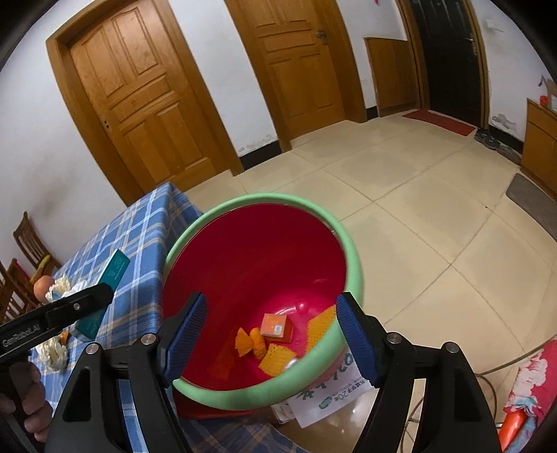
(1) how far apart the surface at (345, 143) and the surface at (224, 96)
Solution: about 0.99 m
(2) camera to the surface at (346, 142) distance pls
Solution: about 1.52 m
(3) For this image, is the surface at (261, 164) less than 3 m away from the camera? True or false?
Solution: true
